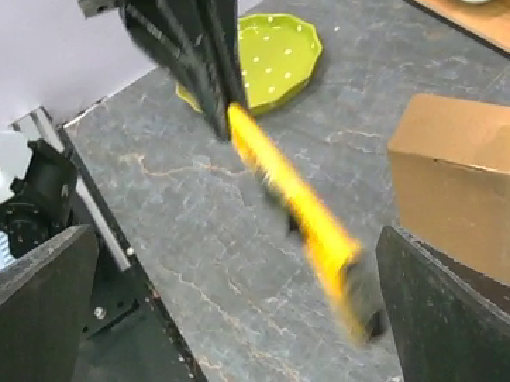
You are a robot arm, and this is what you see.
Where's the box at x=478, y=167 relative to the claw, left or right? Going by the photo, right.
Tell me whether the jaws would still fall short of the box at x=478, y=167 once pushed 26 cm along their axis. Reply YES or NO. NO
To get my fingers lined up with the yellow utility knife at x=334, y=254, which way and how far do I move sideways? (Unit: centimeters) Roughly 3.3 cm to the right.
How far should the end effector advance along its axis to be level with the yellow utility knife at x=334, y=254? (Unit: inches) About 0.6 in.
